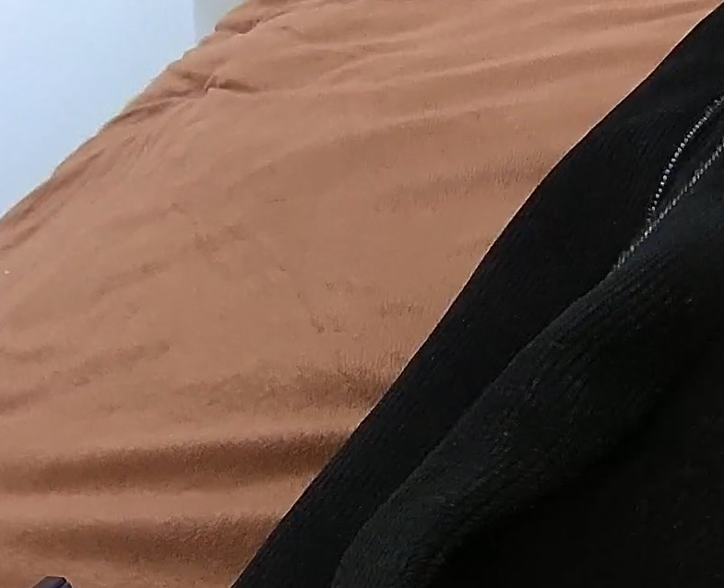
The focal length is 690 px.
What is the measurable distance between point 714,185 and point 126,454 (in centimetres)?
27.5

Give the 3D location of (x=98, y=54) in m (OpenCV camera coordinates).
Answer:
(-0.669, -0.672, 1.680)

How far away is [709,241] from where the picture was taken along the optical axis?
0.585 feet

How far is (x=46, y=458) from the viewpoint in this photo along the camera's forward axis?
33.8cm

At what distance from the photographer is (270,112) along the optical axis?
49.2cm

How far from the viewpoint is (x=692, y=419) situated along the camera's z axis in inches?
6.49

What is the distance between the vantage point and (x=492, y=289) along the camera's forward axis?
0.24 m

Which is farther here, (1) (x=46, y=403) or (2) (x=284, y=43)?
(2) (x=284, y=43)

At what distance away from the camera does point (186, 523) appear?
0.26 m

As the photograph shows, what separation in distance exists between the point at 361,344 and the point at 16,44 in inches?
65.49

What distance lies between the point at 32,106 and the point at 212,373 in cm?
160.4

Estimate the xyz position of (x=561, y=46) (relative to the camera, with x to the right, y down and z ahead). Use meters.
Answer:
(0.122, -0.148, 0.378)

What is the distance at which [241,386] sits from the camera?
30.4cm

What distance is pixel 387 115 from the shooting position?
41.2 cm

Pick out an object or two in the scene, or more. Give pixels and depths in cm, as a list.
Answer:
- black pants (720, 383): 16.6 cm
- rust-orange bedspread (213, 254): 39.8 cm

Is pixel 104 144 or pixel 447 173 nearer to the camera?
pixel 447 173

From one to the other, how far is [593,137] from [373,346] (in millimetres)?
130

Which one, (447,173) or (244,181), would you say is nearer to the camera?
(447,173)
